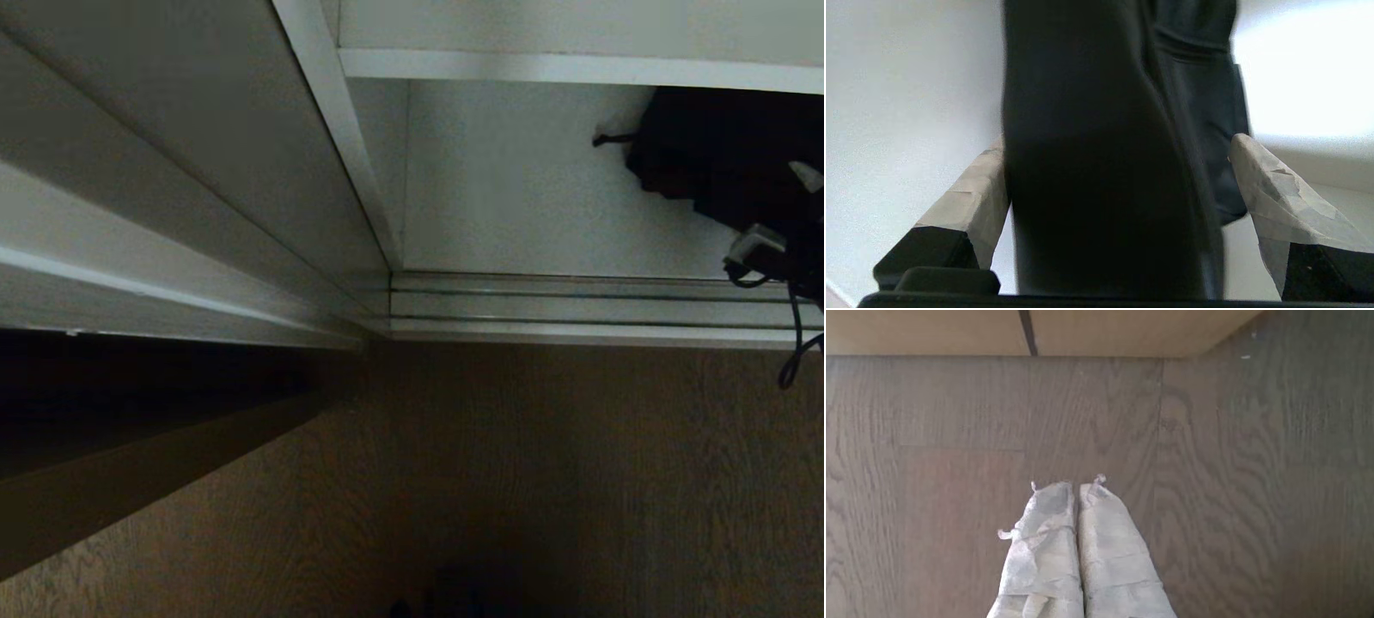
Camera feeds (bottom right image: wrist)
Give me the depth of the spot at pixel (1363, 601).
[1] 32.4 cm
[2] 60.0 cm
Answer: 2
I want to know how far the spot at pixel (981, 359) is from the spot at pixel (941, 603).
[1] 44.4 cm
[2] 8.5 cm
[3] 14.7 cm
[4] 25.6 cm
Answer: 4
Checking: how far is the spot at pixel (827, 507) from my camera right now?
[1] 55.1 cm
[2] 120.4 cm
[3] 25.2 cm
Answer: 1
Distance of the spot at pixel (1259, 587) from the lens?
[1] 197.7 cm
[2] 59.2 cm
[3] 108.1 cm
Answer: 2
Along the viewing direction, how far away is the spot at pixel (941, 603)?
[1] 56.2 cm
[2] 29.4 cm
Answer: 1
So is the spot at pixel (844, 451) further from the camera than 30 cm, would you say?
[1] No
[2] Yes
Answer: 2
